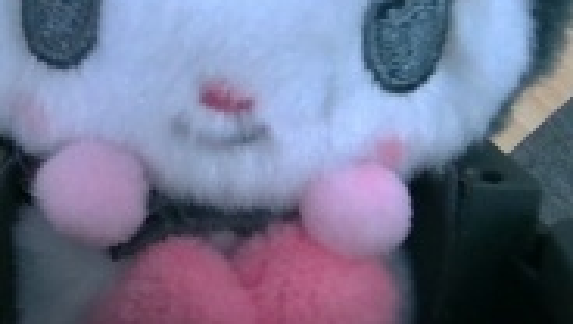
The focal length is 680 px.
(1) is the surface at 306,88 closer than 10 cm to the camera
1: Yes
2: No
Solution: 1: Yes
(2) Say how far the surface at 207,144 is from the surface at 35,300.
1: 1.4 cm
2: 2.8 cm
Solution: 2: 2.8 cm
(3) Camera distance of the surface at 241,172?
1: 3.4 cm
2: 7.1 cm
3: 1.6 cm
4: 15.0 cm
Solution: 2: 7.1 cm
